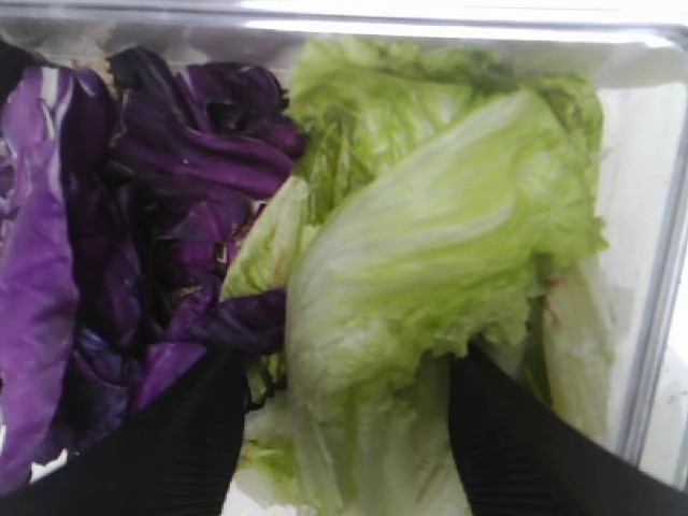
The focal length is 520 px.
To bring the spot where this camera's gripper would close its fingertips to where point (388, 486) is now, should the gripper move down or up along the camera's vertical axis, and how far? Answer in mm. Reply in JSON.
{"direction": "down", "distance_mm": 23}

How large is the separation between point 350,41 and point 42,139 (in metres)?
0.09

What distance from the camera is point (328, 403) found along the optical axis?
0.371 feet

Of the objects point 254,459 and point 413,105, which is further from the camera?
point 254,459

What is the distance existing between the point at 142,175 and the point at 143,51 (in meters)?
0.03

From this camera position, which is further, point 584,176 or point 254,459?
point 254,459

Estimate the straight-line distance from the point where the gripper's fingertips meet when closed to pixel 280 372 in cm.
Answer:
3.4

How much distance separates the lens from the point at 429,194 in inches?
3.77

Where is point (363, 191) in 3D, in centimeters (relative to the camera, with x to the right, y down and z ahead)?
(0.3, -1.0, 10.4)

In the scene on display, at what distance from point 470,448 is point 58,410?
0.10m

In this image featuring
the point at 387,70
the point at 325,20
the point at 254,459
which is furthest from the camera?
the point at 254,459

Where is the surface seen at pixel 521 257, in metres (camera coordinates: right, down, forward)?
(0.035, 0.003, 0.106)

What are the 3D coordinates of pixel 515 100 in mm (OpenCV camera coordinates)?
(30, -25, 94)

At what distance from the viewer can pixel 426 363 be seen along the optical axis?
114 millimetres

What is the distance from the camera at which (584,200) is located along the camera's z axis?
0.342 feet

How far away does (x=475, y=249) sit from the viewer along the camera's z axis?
9.9 centimetres

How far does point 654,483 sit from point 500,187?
5.1 centimetres

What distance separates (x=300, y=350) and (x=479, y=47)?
7.3 cm

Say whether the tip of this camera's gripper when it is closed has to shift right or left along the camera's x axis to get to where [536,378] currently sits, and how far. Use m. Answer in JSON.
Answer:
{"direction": "right", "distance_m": 0.042}

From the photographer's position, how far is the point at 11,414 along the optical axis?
132mm

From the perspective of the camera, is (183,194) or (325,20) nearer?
(325,20)

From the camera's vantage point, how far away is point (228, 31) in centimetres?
13.2

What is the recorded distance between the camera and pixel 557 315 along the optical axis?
0.11 metres

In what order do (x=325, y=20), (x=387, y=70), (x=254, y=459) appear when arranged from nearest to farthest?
(x=387, y=70)
(x=325, y=20)
(x=254, y=459)

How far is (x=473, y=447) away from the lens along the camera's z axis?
0.10 meters

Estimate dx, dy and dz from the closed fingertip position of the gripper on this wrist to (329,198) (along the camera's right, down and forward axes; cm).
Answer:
(-0.4, -4.3, 0.5)

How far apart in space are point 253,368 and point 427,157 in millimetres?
85
